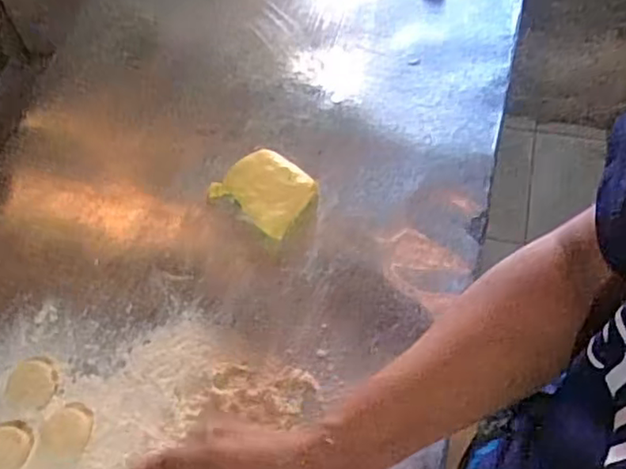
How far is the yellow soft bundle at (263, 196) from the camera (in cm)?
76.3
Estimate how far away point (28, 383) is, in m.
0.691
